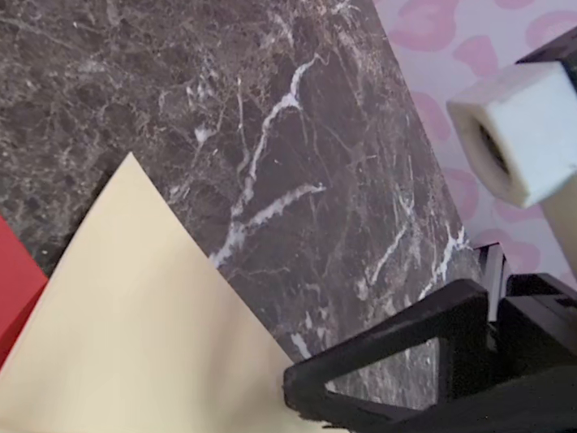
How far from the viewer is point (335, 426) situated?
22.1 cm

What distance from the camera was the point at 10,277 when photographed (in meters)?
0.129

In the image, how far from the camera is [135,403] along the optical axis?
0.503 feet

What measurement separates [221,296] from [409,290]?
0.645 ft

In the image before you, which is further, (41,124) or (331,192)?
(331,192)

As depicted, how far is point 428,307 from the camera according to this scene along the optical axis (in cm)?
21.9

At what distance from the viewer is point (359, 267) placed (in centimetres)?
31.5

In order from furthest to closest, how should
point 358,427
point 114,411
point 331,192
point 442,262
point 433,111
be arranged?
point 433,111
point 442,262
point 331,192
point 358,427
point 114,411

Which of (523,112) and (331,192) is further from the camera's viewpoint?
(331,192)

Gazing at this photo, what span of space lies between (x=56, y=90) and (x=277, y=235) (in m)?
0.120

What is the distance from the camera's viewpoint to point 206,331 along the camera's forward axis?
19.0 cm

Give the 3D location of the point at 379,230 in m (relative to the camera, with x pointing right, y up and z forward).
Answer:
(0.051, -0.009, 0.355)

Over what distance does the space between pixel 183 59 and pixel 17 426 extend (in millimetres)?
150

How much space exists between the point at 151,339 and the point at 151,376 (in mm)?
11

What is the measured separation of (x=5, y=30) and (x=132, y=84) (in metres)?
0.050

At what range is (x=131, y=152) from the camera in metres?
0.182

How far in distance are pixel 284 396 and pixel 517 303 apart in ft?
0.288

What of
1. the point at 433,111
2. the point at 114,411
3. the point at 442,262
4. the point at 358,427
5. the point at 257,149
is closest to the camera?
the point at 114,411

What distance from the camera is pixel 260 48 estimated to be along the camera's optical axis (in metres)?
0.282

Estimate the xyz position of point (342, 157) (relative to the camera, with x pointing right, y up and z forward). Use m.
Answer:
(0.028, 0.032, 0.334)

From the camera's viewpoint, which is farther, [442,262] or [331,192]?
[442,262]

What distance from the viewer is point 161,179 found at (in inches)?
7.57

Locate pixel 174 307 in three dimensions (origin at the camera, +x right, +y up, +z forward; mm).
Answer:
(-39, -29, 178)
